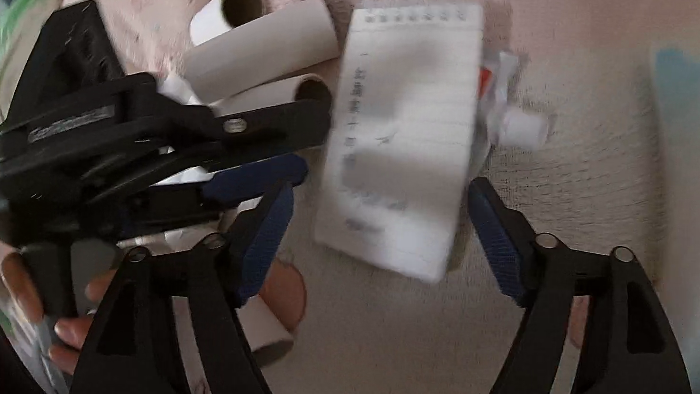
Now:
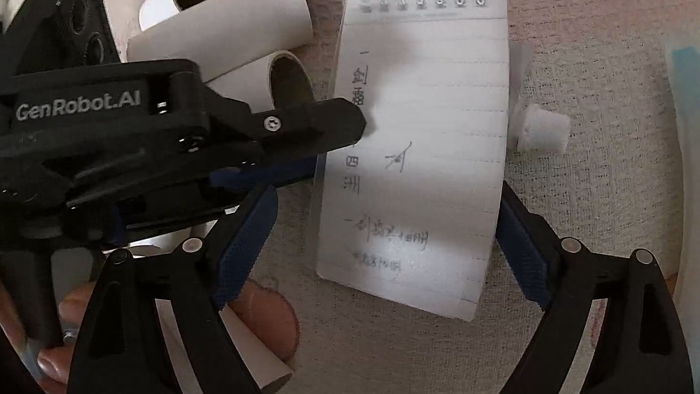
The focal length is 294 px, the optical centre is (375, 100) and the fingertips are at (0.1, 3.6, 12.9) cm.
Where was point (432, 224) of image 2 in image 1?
[414, 199]
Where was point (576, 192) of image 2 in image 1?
[557, 184]
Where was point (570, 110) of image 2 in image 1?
[553, 111]
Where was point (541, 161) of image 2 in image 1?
[524, 155]
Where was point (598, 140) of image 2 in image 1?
[580, 138]
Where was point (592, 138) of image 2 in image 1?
[574, 135]
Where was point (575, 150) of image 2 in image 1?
[557, 146]
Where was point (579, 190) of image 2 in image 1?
[560, 183]
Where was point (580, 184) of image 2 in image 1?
[561, 177]
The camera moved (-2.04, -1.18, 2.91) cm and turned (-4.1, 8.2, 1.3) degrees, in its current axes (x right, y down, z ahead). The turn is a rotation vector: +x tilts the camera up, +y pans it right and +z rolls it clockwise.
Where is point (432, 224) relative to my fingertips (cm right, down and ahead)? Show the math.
In image 1: (414, 199)
Lens distortion: small
Without the rotation = (414, 199) rotated by (4.1, -8.2, -1.3) degrees = (373, 175)
Shift in x = 373 - 432 = -59 px
Pixels from centre = 373 - 375 = -2 px
Depth = (focal length × move right - pixels from centre × move ahead) / shift = (294 × (-2.04) - (-2) × 2.91) / (-59) = (-599.76 - (-5.82)) / (-59) = -593.94 / (-59) = 10.1 cm
Right of the camera ≈ 2.1 cm
Down from the camera ≈ 4.6 cm
Offset = (right, down, depth) - fingertips = (2.1, 4.6, 10.1) - (0.1, 3.6, 12.9) = (2.0, 1.0, -2.8) cm
Between the fingers? maybe
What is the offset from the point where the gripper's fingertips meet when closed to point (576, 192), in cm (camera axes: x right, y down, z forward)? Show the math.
In image 1: (557, 184)
Lens distortion: too large to triangulate
Depth by eye ≈ 11.0 cm
Right of the camera ≈ 9.5 cm
Down from the camera ≈ 4.4 cm
Offset = (right, down, depth) - fingertips = (9.5, 4.4, 11.0) - (0.1, 3.6, 12.9) = (9.4, 0.8, -1.9) cm
Between the fingers? no
